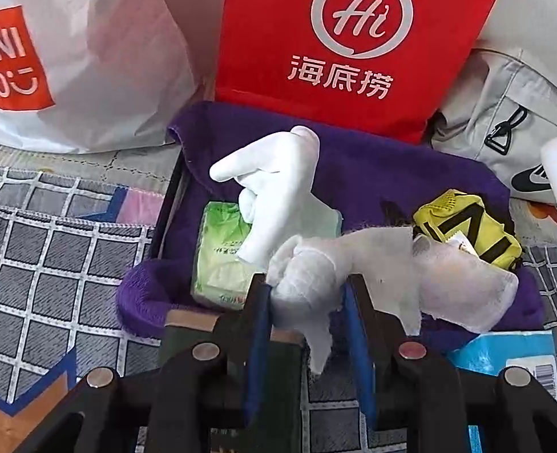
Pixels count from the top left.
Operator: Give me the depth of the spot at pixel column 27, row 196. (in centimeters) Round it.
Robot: ~26 centimeters
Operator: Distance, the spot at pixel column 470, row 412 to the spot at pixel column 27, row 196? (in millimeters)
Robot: ~340 millimeters
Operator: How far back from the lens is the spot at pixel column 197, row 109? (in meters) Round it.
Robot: ~0.30 meters
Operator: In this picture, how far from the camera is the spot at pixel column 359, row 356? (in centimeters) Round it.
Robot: ~9 centimeters
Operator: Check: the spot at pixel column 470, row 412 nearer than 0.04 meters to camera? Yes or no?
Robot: no
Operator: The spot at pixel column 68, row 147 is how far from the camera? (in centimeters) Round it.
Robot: ~28 centimeters
